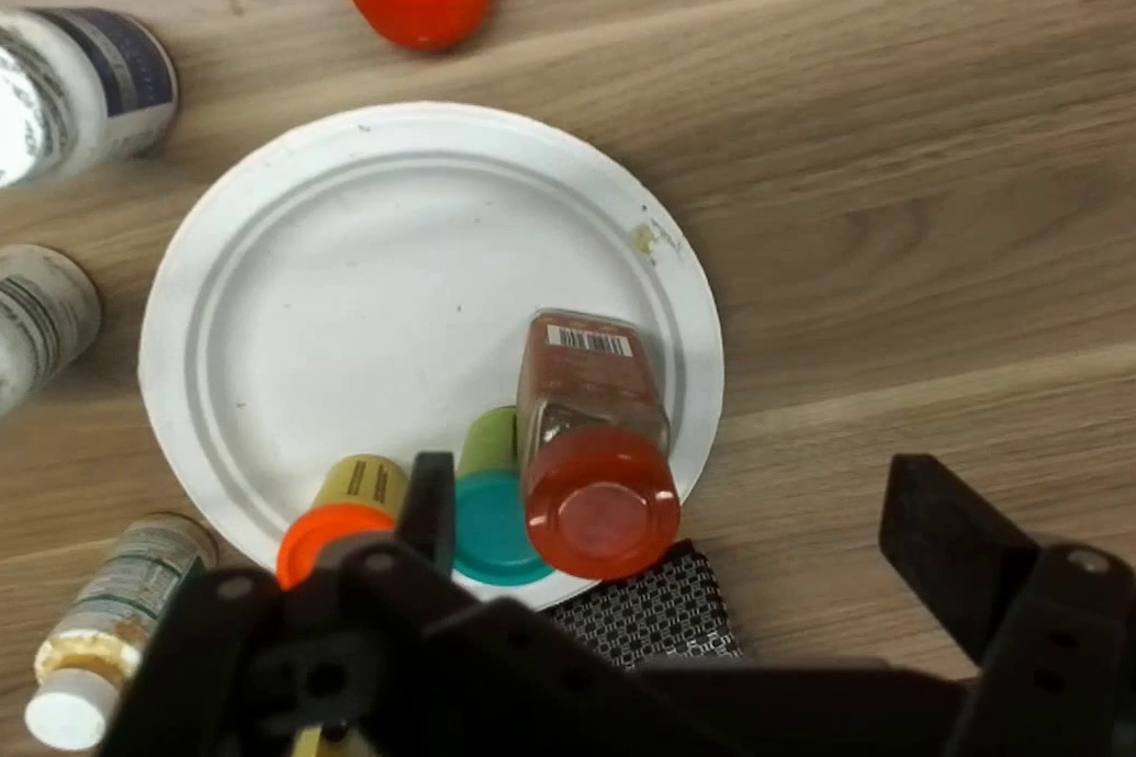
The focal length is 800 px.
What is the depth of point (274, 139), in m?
0.264
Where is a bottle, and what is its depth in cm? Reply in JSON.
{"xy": [589, 376], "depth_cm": 25.6}
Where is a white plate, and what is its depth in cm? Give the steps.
Pixel: (330, 323)
Opposite edges: (138, 365), (705, 275)
Size in pixels = sqrt((705 - 138)^2 + (365 - 275)^2) = 574 px
Actual size: about 21.0 cm
Distance = focal length * actual size / size in pixels = 800 * 21.0 / 574 = 29.3 cm
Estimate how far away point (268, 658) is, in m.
0.101
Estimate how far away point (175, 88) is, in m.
0.272
